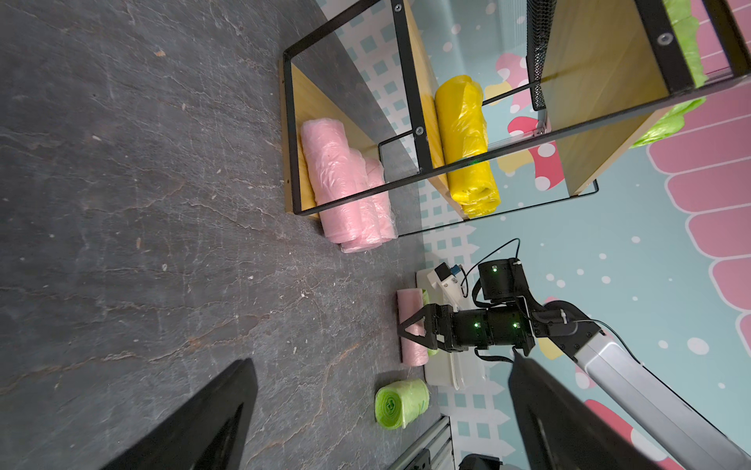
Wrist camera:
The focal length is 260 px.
Side offset from my fingertips to the yellow roll seen at (x=462, y=126)?
A: left 95 mm B: right 95 mm
B
Is the pale pink roll seen at (x=408, y=296) less than 190 mm from where the fingers end?
A: No B: Yes
A
How far must I push the gripper forward so the fingertips line up with the yellow roll seen at (x=462, y=126)?
A: 936 mm B: 250 mm C: 130 mm D: 484 mm
B
